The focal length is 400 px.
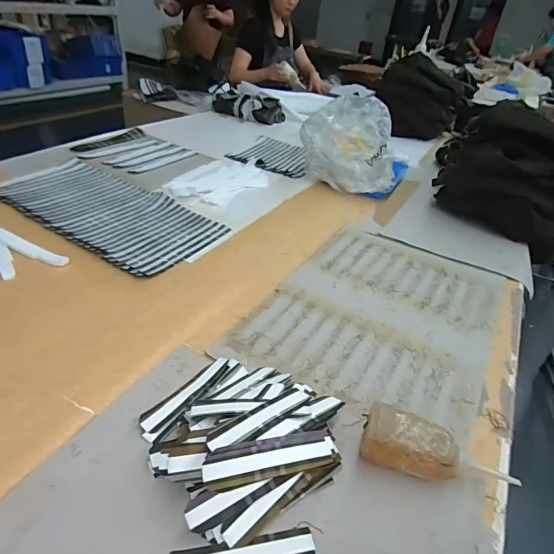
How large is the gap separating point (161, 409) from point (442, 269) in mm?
618

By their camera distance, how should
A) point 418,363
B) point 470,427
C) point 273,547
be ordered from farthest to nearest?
point 418,363
point 470,427
point 273,547

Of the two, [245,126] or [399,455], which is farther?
[245,126]

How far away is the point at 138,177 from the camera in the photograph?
3.412ft

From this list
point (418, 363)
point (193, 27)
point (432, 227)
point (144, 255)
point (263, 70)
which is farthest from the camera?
point (193, 27)

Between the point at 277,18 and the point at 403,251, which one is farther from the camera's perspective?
the point at 277,18

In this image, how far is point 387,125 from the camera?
3.485 feet

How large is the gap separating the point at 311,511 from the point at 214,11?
269.0cm

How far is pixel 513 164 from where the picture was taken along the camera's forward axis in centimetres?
89.7

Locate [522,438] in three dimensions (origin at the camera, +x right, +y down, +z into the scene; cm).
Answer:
(88.8, 58.4, 145.8)

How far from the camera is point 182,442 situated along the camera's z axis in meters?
0.438

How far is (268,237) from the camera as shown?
2.896 feet

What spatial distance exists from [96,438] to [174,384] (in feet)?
0.370

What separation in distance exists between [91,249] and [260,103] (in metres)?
1.020

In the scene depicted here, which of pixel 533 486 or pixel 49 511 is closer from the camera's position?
pixel 49 511

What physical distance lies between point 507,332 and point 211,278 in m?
0.525

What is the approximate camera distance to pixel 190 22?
7.776ft

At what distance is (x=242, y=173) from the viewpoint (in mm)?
1119

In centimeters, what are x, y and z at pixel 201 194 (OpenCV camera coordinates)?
(-18.7, -20.4, 99.8)

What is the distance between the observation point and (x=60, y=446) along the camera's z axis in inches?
18.02

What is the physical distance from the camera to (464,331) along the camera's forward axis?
68.4cm

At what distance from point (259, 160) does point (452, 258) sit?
0.619m

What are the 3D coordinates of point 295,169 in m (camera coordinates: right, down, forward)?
(0.054, -0.315, 1.185)
